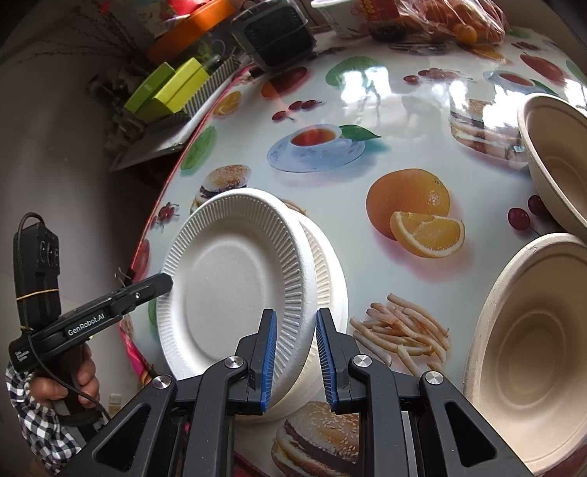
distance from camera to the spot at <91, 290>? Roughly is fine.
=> 80 centimetres
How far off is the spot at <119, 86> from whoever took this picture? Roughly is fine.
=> 65 centimetres
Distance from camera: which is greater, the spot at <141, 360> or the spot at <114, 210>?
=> the spot at <114, 210>
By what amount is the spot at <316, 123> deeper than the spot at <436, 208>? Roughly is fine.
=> 9 centimetres
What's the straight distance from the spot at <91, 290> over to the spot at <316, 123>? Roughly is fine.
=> 119 centimetres
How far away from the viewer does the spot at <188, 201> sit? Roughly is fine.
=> 30 centimetres
